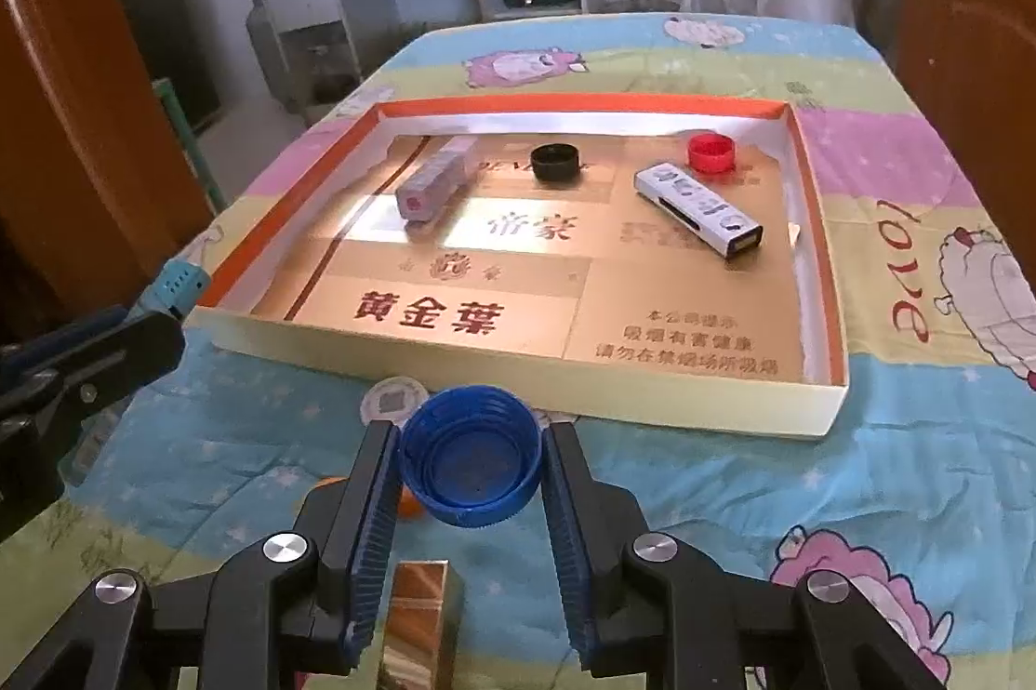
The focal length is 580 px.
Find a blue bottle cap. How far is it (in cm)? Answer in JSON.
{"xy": [471, 454], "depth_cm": 12.3}
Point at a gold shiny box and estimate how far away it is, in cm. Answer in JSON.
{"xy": [413, 653], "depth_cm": 14.5}
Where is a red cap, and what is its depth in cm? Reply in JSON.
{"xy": [712, 154], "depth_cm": 33.6}
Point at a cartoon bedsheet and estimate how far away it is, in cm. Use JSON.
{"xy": [904, 489], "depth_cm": 15.7}
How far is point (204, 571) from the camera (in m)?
0.19
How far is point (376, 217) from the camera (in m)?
0.35
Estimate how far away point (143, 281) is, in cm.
35.8
